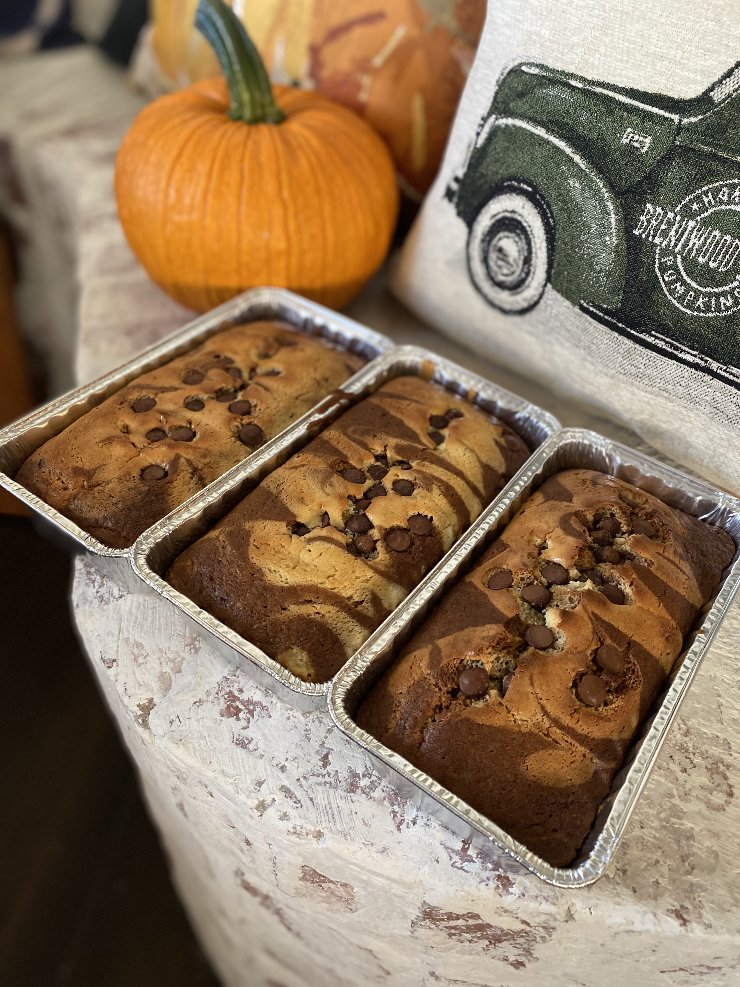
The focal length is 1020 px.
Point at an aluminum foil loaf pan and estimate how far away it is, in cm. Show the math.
Position in the image: (273, 456)
Edge pixels: (176, 604), (466, 370)
Span in the image = sqrt((466 - 176)^2 + (604 - 370)^2) = 373 px
Actual span: about 17.0 cm
Depth = focal length * actual span / span in the image = 1020 * 17.0 / 373 = 46.5 cm
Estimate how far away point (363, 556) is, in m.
0.436
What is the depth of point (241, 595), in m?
0.425
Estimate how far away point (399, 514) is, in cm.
44.9
